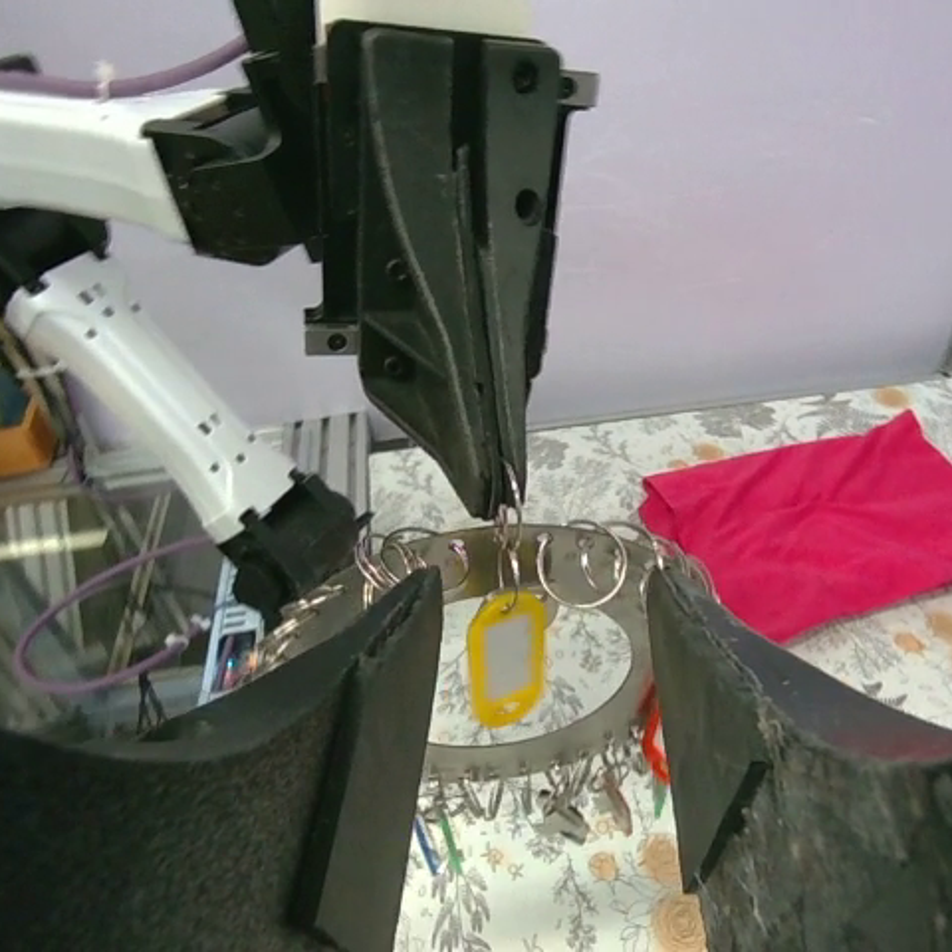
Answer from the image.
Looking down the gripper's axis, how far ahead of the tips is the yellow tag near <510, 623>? 1.8 cm.
